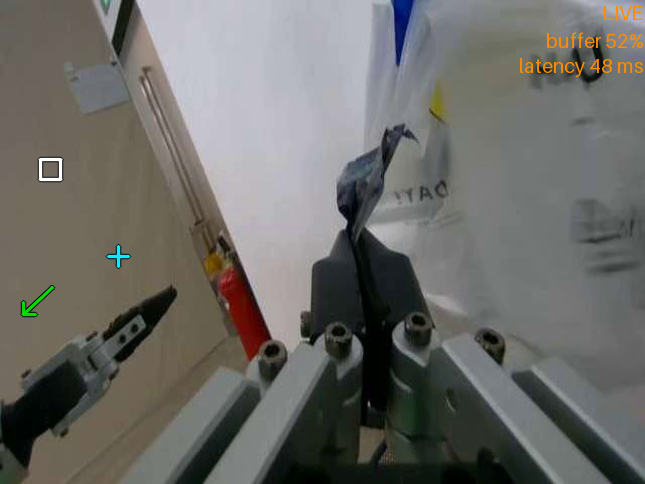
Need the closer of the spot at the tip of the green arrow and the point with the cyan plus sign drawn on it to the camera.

Of the spot at the tip of the green arrow and the point with the cyan plus sign drawn on it, the lower depth value goes to the spot at the tip of the green arrow.

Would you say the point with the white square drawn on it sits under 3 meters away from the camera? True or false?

True

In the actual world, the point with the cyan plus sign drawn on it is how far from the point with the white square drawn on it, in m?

Measured point to point, the point with the cyan plus sign drawn on it and the point with the white square drawn on it are 0.50 meters apart.

